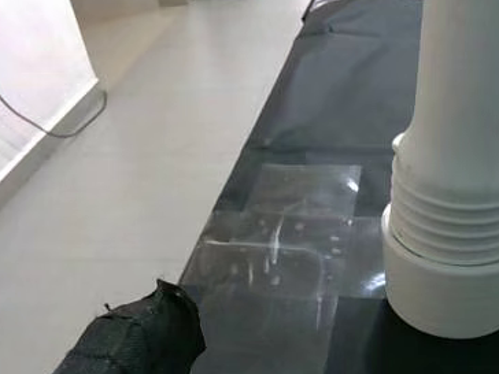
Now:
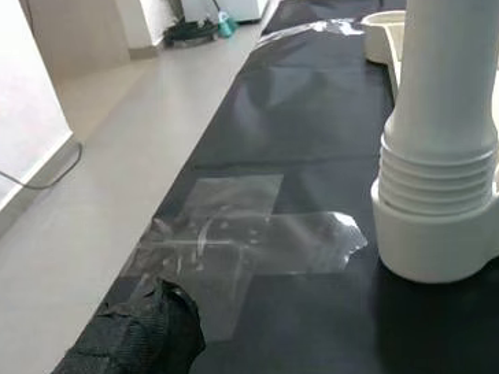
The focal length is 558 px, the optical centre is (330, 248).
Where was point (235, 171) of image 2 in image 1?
[305, 158]
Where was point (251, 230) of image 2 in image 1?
[332, 236]
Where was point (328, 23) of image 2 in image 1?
out of view
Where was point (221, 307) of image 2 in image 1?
[306, 337]
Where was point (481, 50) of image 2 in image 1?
moved
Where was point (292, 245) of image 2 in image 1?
hidden
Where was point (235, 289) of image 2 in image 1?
[320, 314]
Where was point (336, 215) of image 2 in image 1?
hidden
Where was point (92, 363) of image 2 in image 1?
on the gripper
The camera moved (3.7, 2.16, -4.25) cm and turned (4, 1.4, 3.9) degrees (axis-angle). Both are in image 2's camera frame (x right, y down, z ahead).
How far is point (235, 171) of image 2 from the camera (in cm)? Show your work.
In image 1: (305, 158)
Lens distortion: small
Corrected for the turn = (305, 158) rotated by (-4, -1.4, -3.9) degrees = (287, 200)
Parallax in x = 287 − 235 = 52 px
Pixels from centre = 287 − 330 = -43 px
Depth = (focal length × move right − pixels from centre × move ahead) / parallax = (558 × 3.7 − (-43) × (-4.25)) / 52 = (2064.6 − 182.75) / 52 = 1881.85 / 52 = 36.2 cm
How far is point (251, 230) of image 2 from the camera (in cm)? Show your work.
In image 1: (332, 236)
Lens distortion: small
Corrected for the turn = (332, 236) rotated by (-4, -1.4, -3.9) degrees = (319, 275)
Parallax in x = 319 − 251 = 68 px
Pixels from centre = 319 − 330 = -11 px
Depth = (focal length × move right − pixels from centre × move ahead) / parallax = (558 × 3.7 − (-11) × (-4.25)) / 68 = (2064.6 − 46.75) / 68 = 2017.85 / 68 = 29.7 cm
